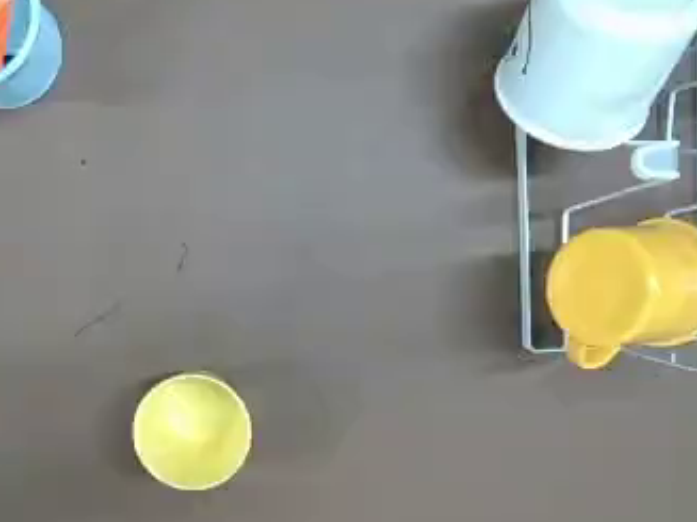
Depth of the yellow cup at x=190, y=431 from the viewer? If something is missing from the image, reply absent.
~57.5cm
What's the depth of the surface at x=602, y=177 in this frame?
~62.4cm
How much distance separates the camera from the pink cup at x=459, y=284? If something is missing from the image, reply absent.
absent
